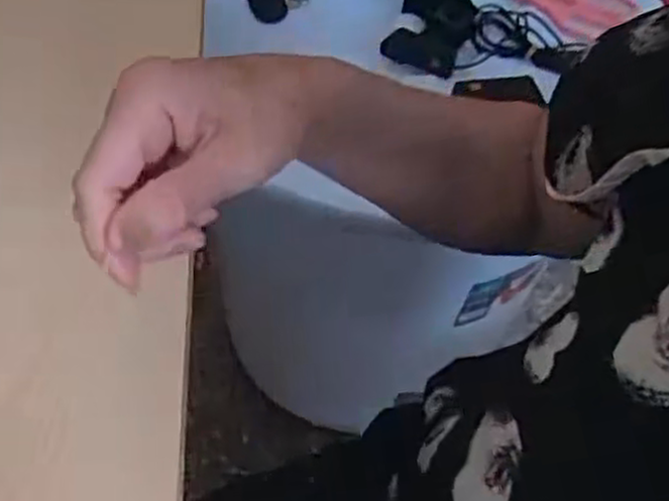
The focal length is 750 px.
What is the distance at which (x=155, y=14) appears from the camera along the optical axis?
2.243 feet

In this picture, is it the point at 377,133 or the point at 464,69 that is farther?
the point at 464,69

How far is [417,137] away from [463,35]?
1.536 ft

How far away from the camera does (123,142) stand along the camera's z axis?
0.284m

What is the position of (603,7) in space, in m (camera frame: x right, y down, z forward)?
(0.301, -0.275, 0.867)

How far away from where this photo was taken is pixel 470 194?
0.441m

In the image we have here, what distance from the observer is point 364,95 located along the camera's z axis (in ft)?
1.229

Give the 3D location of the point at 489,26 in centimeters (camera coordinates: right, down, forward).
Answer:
(17.0, -24.7, 83.3)

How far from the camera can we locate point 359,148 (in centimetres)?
38.6

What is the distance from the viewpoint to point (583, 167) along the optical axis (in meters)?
0.365

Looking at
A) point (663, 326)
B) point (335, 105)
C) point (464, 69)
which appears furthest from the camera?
point (464, 69)

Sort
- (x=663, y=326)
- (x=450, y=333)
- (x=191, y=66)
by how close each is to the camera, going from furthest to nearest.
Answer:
(x=450, y=333) → (x=191, y=66) → (x=663, y=326)

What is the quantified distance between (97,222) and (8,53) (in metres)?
0.499

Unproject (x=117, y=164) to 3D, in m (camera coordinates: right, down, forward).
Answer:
(-0.085, -0.034, 0.285)

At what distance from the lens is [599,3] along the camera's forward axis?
876 mm

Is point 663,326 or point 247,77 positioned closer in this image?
point 663,326

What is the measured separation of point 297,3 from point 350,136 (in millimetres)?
542

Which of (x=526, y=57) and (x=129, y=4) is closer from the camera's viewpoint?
(x=129, y=4)

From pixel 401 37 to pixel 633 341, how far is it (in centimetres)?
61.4

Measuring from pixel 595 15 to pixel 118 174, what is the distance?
28.56 inches

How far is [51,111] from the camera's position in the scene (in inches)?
29.83

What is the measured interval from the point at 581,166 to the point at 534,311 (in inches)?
23.14

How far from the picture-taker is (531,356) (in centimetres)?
33.5
